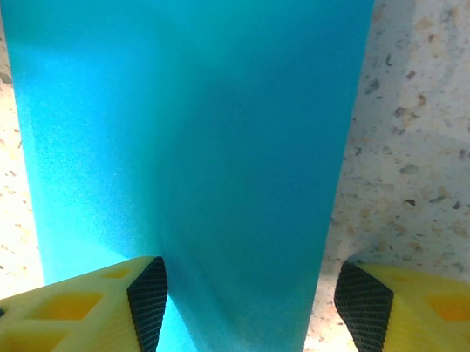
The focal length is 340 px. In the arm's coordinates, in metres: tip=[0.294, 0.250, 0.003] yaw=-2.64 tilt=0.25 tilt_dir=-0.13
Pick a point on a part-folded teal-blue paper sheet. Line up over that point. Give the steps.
Part-folded teal-blue paper sheet: at (185, 64)
Going straight down, the gripper lands at: (258, 273)
Gap right in the image ~ -0.017 m
Gap up in the image ~ 0.055 m
Image right, in the arm's axes = (cos(yaw), sin(yaw)) = (cos(-2.64), sin(-2.64)) = (-0.877, -0.481)
Image up, in the arm's axes = (-sin(yaw), cos(yaw)) = (0.481, -0.877)
Move = gap right * image right + gap up * image up = -0.017 * (-0.877, -0.481) + 0.055 * (0.481, -0.877) = (0.041, -0.040) m
Goal = tip + move = (0.294, 0.250) + (0.041, -0.040) = (0.335, 0.210) m
Distance to move = sqrt(0.041**2 + (-0.040)**2) = 0.057 m
Lined up before moving (within 0.02 m)? 0.057 >= 0.02, so no
